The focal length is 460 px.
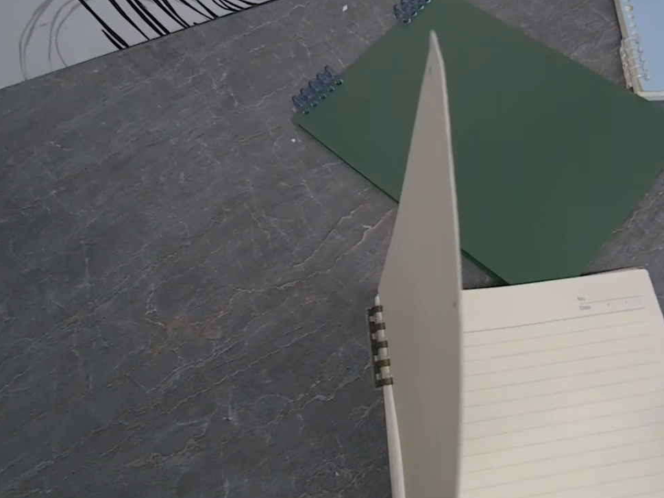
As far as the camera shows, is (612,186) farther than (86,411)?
No

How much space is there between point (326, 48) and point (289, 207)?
0.521 ft

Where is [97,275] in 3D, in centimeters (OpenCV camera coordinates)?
(-16.6, 2.0, 40.4)

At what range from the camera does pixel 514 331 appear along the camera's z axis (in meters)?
0.280

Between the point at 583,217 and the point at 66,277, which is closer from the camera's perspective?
the point at 583,217

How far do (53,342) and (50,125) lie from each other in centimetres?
20.5

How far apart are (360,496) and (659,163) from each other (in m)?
0.299

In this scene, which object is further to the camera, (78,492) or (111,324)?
(111,324)

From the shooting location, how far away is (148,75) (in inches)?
19.45

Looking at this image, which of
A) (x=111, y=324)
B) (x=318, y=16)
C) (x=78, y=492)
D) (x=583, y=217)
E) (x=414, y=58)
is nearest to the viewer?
(x=583, y=217)

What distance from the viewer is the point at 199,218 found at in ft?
1.311

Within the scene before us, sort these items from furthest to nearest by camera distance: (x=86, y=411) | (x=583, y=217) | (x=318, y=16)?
(x=318, y=16), (x=86, y=411), (x=583, y=217)

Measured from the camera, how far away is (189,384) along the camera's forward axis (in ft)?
1.113

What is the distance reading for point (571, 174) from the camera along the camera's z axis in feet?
1.029

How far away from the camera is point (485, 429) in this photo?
0.263 meters

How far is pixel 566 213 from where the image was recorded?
0.993 feet

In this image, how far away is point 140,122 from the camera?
1.533ft

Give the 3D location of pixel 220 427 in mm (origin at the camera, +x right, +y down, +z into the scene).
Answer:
(-66, 108, 318)

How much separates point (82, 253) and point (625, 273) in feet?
1.330

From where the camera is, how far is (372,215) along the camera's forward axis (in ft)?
1.159

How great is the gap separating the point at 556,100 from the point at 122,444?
0.386 metres

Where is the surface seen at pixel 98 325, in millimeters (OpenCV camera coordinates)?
(-158, 53, 383)

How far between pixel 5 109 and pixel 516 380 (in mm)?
515
